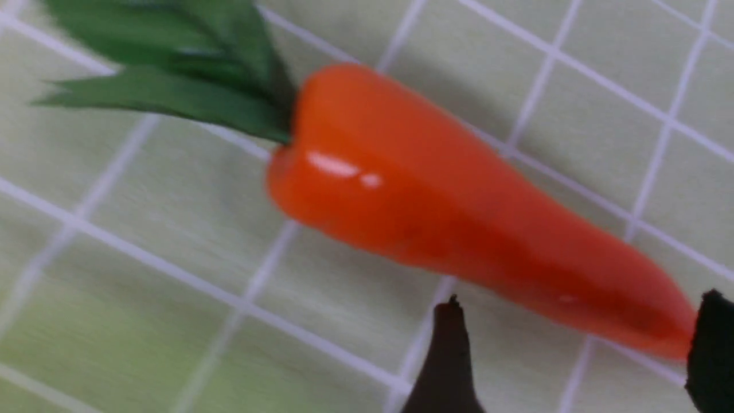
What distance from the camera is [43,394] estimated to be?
0.127 meters

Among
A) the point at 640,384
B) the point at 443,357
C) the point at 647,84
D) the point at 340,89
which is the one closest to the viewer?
the point at 443,357

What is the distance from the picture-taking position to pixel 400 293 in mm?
151

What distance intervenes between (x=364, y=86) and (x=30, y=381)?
0.109 metres

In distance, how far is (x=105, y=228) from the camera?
13.9 cm

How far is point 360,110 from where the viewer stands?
120 mm

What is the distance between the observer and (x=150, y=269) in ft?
0.455

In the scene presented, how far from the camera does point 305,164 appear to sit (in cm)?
11.7

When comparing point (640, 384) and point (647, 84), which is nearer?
point (640, 384)

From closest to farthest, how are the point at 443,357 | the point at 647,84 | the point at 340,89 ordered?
the point at 443,357
the point at 340,89
the point at 647,84

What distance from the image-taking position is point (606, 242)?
0.144 meters

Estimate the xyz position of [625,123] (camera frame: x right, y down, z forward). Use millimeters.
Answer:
(85, -32, 179)

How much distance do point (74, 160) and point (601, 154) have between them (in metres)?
0.160

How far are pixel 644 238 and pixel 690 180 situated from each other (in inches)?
1.14

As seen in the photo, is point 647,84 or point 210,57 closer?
point 210,57

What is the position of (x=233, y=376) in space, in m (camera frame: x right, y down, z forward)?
(-0.038, 0.042, 0.137)

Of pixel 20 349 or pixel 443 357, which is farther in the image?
pixel 20 349

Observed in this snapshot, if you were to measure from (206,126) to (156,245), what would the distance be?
3.7 cm

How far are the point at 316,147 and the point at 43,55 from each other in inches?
3.55

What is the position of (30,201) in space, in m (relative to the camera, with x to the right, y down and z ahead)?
(-0.091, -0.004, 0.136)

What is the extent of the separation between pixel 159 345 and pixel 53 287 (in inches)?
1.19

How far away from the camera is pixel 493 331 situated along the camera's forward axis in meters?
0.155

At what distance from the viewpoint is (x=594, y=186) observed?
6.76 inches
